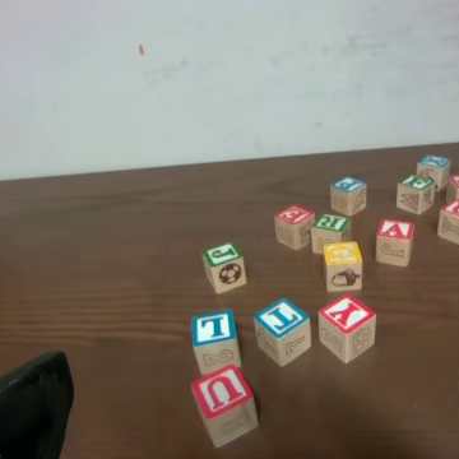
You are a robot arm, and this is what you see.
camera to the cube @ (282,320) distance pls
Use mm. 292
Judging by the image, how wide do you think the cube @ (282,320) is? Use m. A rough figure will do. 0.04
